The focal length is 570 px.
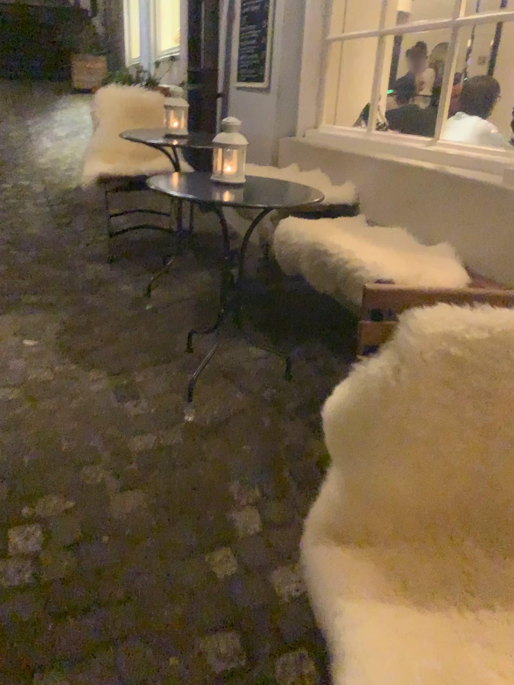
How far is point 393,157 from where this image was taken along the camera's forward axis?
92.9 inches

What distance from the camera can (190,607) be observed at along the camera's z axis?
1.37m

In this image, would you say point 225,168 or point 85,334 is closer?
point 225,168

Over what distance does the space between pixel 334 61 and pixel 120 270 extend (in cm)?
165

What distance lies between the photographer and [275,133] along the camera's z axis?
11.0 ft

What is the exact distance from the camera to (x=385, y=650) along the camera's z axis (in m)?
0.79

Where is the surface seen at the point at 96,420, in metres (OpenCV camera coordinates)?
(-0.55, 0.30, 1.96)

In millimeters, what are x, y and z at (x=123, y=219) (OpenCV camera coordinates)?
(-913, -795, 3893)

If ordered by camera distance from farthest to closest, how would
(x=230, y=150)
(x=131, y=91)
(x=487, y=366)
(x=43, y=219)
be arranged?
(x=43, y=219) → (x=131, y=91) → (x=230, y=150) → (x=487, y=366)

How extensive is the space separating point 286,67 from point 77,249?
5.25 ft

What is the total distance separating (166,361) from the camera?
2.31m

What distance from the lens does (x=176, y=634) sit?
131 cm

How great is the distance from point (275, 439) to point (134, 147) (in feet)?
7.13

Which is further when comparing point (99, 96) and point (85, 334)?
point (99, 96)

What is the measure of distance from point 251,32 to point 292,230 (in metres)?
1.75

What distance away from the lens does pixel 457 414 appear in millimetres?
919

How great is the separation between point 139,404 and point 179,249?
5.24ft

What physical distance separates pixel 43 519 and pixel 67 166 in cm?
399

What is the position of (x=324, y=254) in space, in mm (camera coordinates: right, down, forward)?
(253, -301, 2107)

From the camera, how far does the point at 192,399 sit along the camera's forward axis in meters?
2.09

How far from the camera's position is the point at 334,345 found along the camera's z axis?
245 cm

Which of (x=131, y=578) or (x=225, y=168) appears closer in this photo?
(x=131, y=578)

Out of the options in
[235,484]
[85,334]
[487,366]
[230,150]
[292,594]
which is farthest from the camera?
[85,334]
